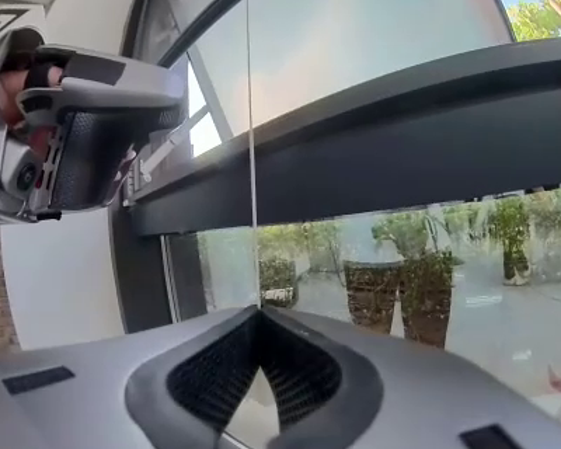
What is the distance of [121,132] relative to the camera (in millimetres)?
115

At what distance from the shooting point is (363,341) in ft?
0.244

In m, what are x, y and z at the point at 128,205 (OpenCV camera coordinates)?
(-0.339, -0.036, 0.405)

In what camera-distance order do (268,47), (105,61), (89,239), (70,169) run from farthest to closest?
(268,47), (89,239), (70,169), (105,61)

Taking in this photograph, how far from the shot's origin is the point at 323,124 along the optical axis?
0.153 meters

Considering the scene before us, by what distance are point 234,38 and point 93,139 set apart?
0.608 m

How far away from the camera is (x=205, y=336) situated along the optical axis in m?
0.078

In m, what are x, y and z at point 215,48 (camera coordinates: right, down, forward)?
(-0.197, -0.545, 0.509)

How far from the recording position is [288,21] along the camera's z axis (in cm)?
40.0

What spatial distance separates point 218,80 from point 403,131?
64.7cm

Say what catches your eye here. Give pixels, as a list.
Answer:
- pull cord [251, 125]

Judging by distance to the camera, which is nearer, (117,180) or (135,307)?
(117,180)

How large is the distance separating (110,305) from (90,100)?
50.0 centimetres

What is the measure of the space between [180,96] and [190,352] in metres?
0.142

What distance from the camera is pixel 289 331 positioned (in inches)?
3.44

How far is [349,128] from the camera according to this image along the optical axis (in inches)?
5.89

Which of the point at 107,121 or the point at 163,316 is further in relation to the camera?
the point at 163,316

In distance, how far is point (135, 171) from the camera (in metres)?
0.408
